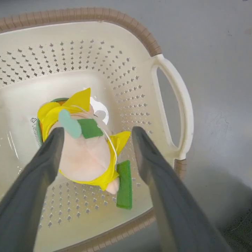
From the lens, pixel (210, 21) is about 390 mm away.
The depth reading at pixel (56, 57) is 244 mm.
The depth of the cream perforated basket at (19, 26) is 158 mm.
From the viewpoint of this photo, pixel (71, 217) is 222 mm away.
